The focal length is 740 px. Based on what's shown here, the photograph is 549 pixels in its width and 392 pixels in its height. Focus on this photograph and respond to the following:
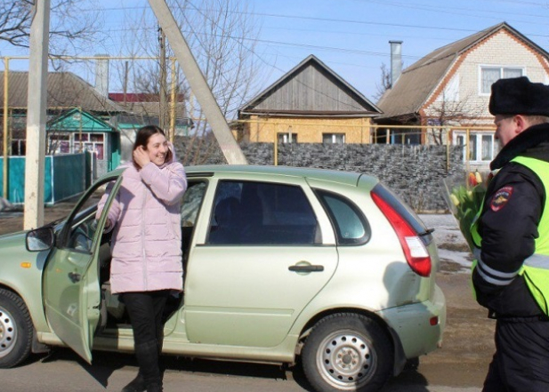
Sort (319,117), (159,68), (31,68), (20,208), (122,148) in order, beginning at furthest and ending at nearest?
(319,117), (20,208), (159,68), (122,148), (31,68)

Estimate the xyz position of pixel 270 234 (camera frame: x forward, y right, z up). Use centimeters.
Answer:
(527, -2, -27)

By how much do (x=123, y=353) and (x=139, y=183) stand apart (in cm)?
171

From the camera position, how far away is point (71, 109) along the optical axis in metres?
25.0

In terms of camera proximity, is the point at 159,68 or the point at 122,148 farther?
the point at 159,68

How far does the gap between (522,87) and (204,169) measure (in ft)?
9.69

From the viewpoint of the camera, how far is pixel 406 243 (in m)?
5.08

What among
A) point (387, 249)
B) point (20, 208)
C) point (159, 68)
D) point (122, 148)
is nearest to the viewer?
point (387, 249)

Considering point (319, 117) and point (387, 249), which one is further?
point (319, 117)

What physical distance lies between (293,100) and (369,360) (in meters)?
27.0

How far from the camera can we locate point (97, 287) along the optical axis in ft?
16.2

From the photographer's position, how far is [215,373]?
19.0 feet

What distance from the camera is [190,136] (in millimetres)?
15761

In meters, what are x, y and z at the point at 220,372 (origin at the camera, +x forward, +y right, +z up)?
(5.82, -0.42, -1.38)

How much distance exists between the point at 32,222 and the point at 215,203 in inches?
129

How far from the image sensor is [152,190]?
4813mm

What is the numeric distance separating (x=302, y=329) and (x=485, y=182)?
2039mm

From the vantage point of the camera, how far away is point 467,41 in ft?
108

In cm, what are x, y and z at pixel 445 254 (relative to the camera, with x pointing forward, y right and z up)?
(1110, 258, -88)

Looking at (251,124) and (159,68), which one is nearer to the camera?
(159,68)

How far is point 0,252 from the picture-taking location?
19.0 feet

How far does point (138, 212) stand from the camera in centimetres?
487

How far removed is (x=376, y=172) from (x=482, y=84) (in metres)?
14.8
